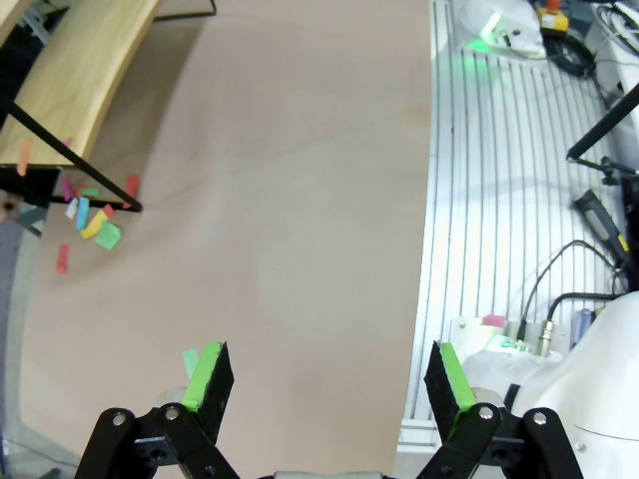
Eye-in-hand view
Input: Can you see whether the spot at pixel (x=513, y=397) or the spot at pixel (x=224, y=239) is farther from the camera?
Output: the spot at pixel (x=224, y=239)
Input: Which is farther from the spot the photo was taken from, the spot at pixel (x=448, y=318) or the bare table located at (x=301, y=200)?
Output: the spot at pixel (x=448, y=318)
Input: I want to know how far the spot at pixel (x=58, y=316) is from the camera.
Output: 44.6 centimeters
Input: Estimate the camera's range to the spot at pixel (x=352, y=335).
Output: 43.8 centimeters
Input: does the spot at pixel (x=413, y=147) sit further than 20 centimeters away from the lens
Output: yes
